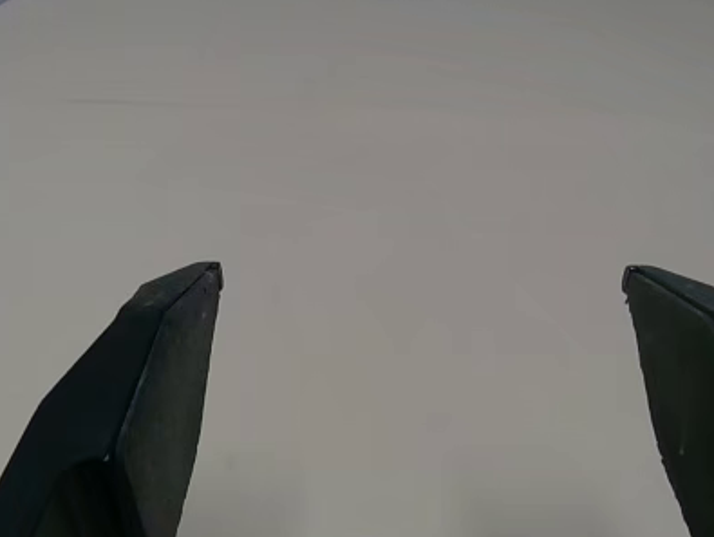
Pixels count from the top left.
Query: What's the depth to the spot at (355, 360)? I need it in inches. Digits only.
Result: 9.7
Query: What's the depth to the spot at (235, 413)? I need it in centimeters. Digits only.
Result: 22.3
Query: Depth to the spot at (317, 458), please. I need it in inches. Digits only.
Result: 8.3
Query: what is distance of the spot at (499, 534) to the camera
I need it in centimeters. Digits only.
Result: 19.2
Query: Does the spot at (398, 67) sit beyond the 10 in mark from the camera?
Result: Yes.
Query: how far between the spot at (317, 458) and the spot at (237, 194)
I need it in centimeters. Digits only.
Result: 16.8
